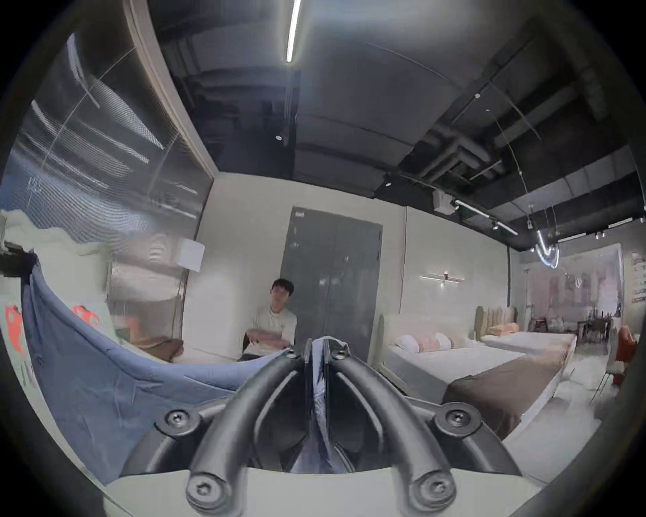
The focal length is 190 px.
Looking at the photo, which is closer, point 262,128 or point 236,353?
point 236,353

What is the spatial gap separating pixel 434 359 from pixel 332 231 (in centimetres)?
220.2

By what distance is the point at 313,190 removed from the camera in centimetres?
285.2

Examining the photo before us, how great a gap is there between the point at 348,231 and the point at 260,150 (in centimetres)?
202.0

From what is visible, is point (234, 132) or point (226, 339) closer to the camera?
point (226, 339)

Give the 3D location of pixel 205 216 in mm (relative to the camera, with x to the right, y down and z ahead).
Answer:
(-1770, -636, 2496)

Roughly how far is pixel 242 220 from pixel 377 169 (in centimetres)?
199.9

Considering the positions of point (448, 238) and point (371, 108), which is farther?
point (448, 238)

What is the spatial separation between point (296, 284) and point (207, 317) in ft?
4.375

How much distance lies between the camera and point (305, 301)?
8.448 feet

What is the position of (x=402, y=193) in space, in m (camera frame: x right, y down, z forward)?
(1.435, -1.186, 3.162)

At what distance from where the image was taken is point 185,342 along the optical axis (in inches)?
80.94

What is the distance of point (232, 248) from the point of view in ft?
8.154

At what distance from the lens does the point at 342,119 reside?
5.078 feet

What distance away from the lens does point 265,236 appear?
2.608 m

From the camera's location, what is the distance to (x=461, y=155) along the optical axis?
7.436 feet

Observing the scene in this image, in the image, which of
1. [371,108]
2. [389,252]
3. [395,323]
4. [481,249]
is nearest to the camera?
[371,108]

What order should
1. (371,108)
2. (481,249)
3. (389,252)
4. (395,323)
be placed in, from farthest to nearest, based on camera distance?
1. (481,249)
2. (389,252)
3. (395,323)
4. (371,108)

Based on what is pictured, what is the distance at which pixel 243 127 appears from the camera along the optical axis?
2.745m

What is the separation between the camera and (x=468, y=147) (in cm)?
209.6

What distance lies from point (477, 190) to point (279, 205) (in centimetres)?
395.0

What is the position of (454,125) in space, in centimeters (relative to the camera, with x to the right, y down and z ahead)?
(199.5, -202.5, 199.7)

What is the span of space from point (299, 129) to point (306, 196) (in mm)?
1148
